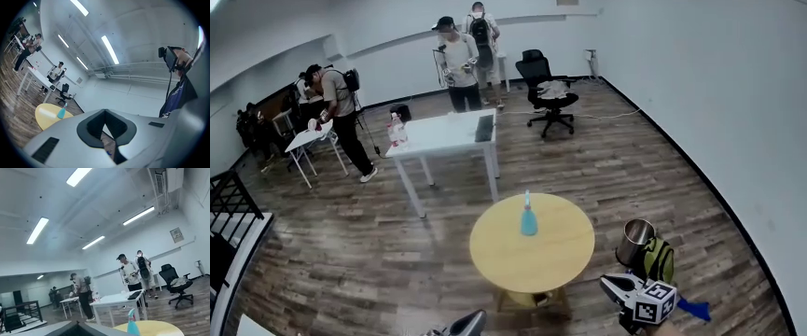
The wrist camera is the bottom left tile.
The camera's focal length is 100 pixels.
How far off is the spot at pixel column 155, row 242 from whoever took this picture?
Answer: The z-distance from the camera to the spot at pixel column 155, row 242 is 5.20 m.
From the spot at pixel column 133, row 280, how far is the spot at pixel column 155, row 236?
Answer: The direct distance between the spot at pixel column 133, row 280 and the spot at pixel column 155, row 236 works out to 3.29 m.
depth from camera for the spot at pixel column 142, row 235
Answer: From the lens, the spot at pixel column 142, row 235 is about 5.54 m away.
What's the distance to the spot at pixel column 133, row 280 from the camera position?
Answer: The z-distance from the camera to the spot at pixel column 133, row 280 is 2.95 m.
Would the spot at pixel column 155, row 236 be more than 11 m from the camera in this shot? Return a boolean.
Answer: False
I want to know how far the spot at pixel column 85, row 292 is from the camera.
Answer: The distance from the camera to the spot at pixel column 85, row 292 is 3.11 m.
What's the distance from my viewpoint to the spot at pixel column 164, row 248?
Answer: Seen from the camera, the spot at pixel column 164, row 248 lies at a depth of 4.95 m.
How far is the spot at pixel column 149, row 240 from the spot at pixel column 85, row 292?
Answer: In the real scene, the spot at pixel column 149, row 240 and the spot at pixel column 85, row 292 are separated by 4.20 m, point to point.
